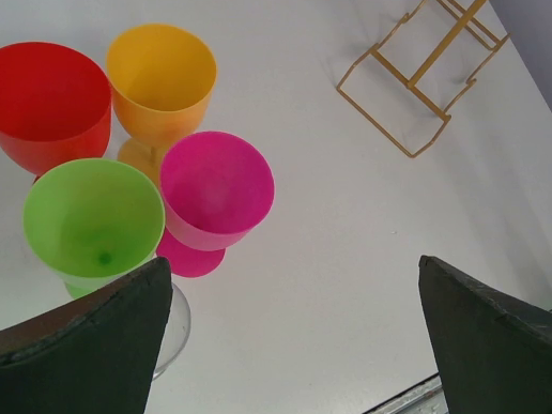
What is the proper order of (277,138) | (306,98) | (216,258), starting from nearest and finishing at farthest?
(216,258), (277,138), (306,98)

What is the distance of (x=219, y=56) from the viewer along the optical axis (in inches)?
21.82

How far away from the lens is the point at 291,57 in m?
0.593

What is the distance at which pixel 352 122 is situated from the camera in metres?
0.584

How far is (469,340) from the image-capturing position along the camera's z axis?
4.04 inches

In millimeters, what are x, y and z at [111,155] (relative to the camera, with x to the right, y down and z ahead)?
(-177, -55, 461)

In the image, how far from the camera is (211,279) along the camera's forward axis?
1.461ft

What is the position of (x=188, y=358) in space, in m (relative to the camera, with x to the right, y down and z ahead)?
(-0.085, 0.149, 0.410)

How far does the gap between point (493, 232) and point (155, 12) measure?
22.01 inches

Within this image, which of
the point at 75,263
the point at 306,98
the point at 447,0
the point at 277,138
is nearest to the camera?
the point at 75,263

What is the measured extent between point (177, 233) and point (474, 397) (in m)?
0.255

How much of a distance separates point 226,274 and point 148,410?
14.8cm

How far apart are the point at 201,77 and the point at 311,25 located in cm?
33.4

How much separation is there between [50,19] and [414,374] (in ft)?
1.949

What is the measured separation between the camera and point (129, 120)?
33.4 cm

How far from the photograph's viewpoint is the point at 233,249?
465 millimetres

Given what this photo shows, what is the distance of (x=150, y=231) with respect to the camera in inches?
12.10

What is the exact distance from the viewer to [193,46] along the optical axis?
0.352 m

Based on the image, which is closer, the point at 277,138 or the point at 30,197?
the point at 30,197

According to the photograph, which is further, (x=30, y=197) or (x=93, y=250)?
(x=93, y=250)

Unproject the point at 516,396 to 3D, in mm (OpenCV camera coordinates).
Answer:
(49, 38, 80)

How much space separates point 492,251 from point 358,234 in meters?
0.218

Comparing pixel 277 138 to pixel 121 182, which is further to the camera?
pixel 277 138
